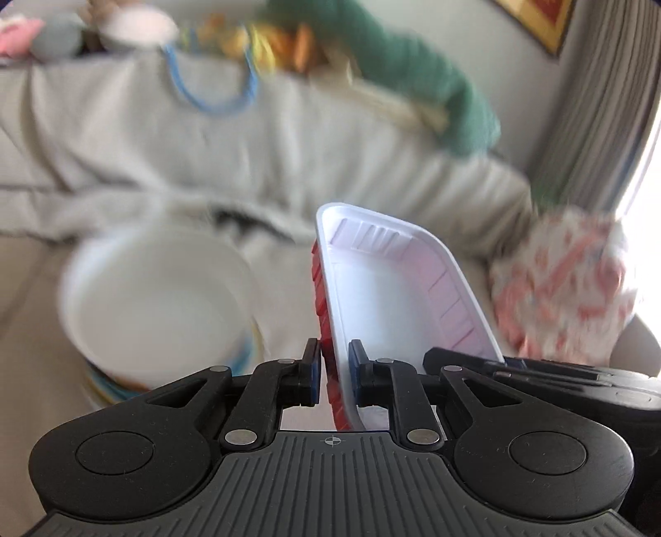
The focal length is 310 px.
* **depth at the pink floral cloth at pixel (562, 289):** 57.1 centimetres
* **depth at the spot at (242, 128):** 48.1 centimetres
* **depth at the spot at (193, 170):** 49.2 centimetres
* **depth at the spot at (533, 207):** 75.2 centimetres
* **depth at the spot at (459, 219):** 72.9 centimetres
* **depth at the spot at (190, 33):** 44.0 centimetres
